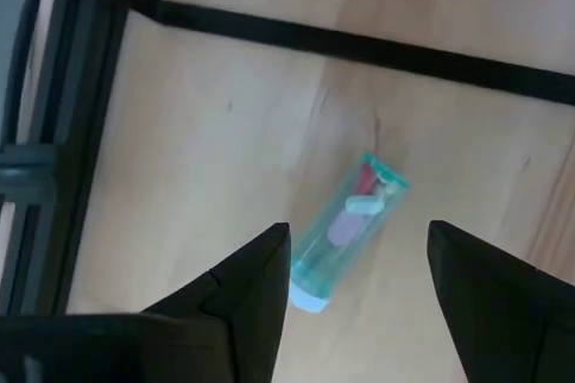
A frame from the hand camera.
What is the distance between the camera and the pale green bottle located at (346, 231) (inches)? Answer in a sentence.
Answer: The pale green bottle located at (346, 231) has a depth from the camera of 6.4 inches.
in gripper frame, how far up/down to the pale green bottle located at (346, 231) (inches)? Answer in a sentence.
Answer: The TCP, moving up or down in the tool frame to center on the pale green bottle located at (346, 231), needs to go 0.9 inches down.
